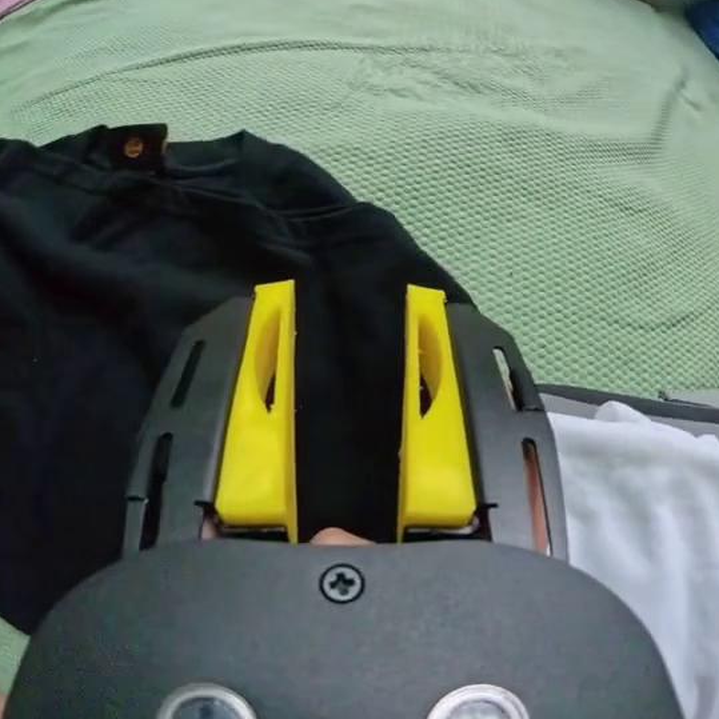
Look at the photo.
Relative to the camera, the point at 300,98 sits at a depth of 32 cm.
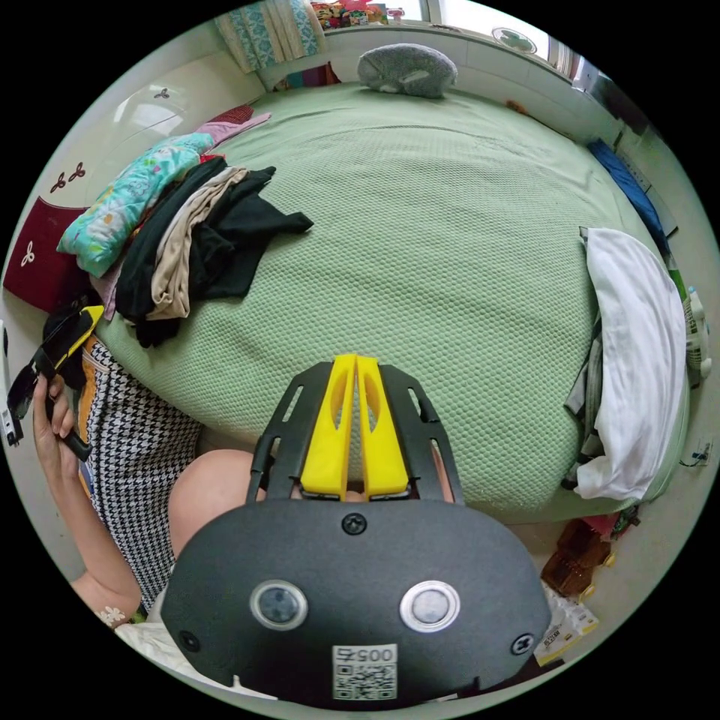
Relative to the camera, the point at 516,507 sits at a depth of 20 cm.
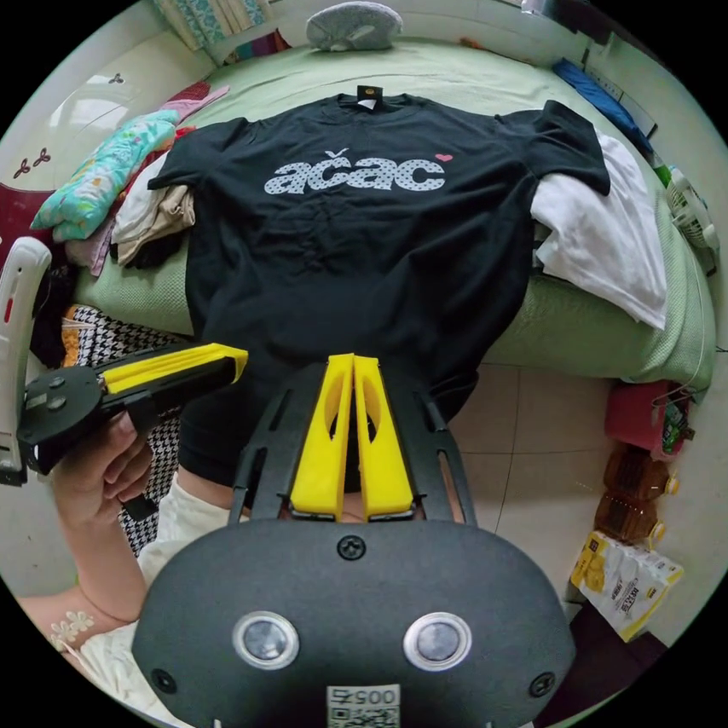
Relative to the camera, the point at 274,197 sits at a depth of 36 cm.
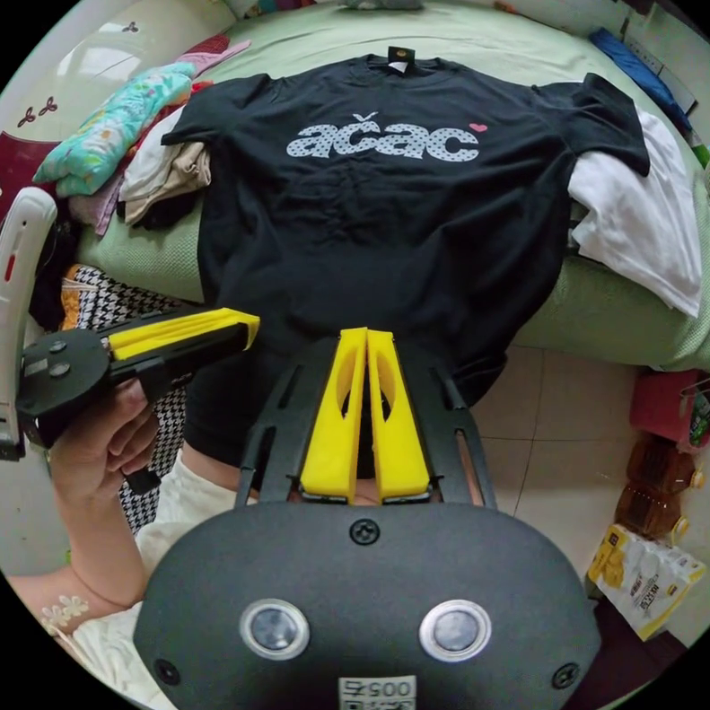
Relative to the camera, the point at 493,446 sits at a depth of 76 cm.
